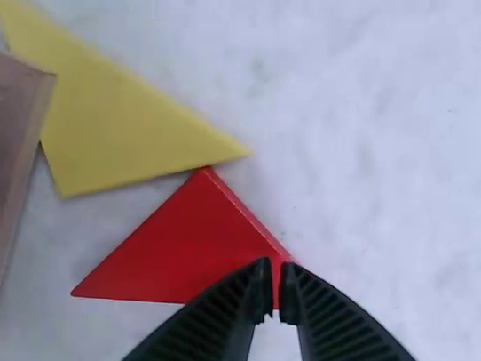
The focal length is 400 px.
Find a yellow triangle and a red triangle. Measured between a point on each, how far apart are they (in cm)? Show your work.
Yellow triangle: at (114, 132), depth ~ 13.4 cm
Red triangle: at (203, 235), depth ~ 13.9 cm
Offset in the image plane ~ 4.5 cm
Depth offset = 13.9 - 13.4 = 0.5 cm
Straight-line distance = sqrt(offset in the image plane**2 + depth offset**2) = sqrt(4.5**2 + 0.5**2) = 4.5 cm
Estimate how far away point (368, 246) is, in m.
0.146
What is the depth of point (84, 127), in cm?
13.4
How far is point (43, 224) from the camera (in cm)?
14.9
